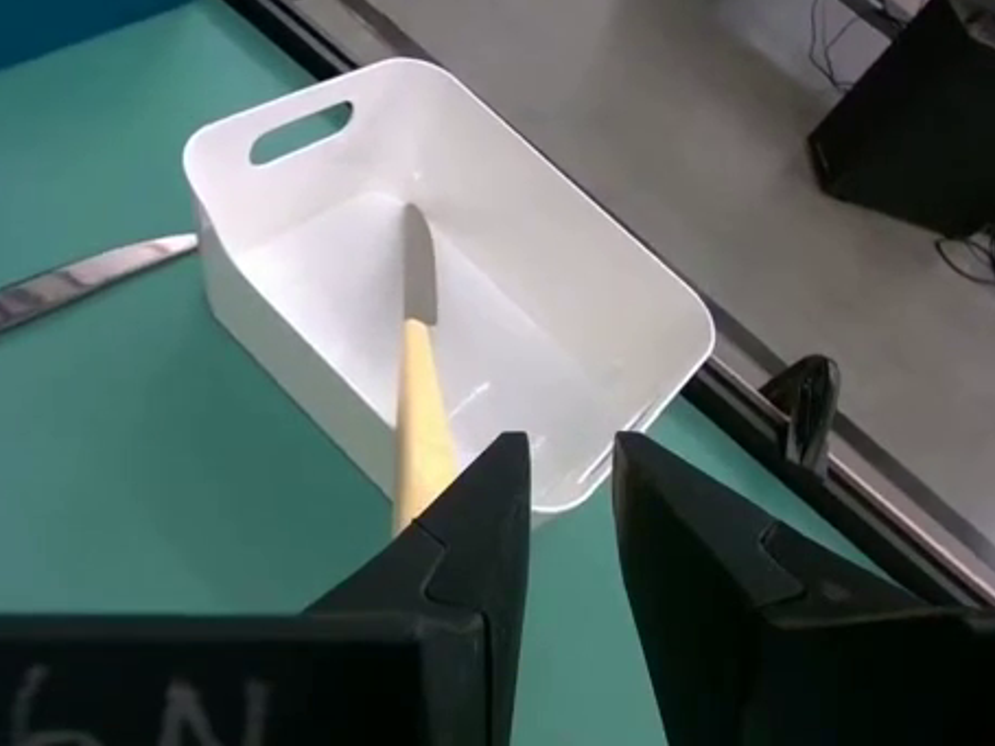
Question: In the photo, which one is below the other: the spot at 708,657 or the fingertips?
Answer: the spot at 708,657

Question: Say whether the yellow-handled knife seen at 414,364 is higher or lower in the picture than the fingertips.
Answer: higher

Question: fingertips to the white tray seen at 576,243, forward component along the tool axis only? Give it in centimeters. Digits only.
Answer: 23.3

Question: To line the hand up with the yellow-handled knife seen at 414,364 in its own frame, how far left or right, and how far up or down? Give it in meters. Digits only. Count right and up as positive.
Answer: [-0.049, -0.043]

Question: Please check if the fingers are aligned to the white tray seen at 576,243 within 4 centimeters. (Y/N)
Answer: Y

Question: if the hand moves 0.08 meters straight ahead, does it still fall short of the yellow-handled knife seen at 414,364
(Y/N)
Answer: Y

